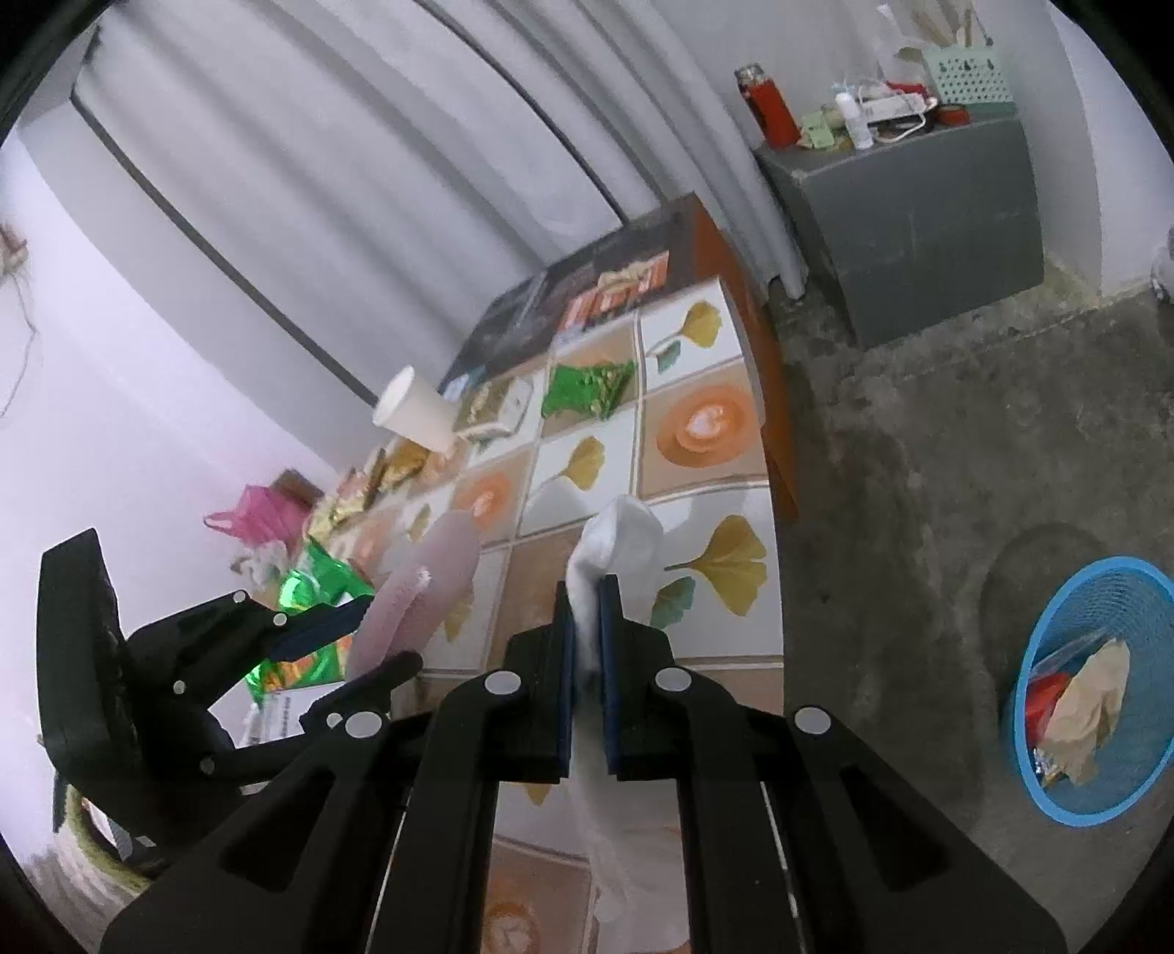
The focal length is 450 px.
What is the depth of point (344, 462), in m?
1.274
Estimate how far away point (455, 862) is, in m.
0.039
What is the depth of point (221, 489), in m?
1.332
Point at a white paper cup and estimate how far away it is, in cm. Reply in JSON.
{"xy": [409, 409], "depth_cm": 43.5}
